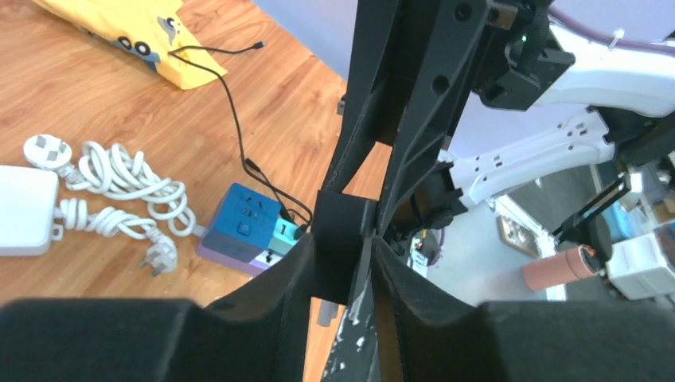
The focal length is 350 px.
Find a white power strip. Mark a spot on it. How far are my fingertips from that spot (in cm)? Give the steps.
Where the fingertips would meet: pixel (342, 237), depth ≈ 14.9 cm
White power strip: pixel (29, 189), depth ≈ 31.1 cm
Ahead = object depth − fingertip depth = 31.1 − 14.9 = 16.2 cm
Right of the fingertips ≈ -28.8 cm
Down from the fingertips ≈ -2.3 cm
Total distance = √(ahead² + right² + down²) = √(16.2² + (-28.8)² + (-2.3)²) = 33.1 cm
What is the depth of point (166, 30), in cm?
48.5
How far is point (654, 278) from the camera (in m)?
2.319
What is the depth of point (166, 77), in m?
0.472
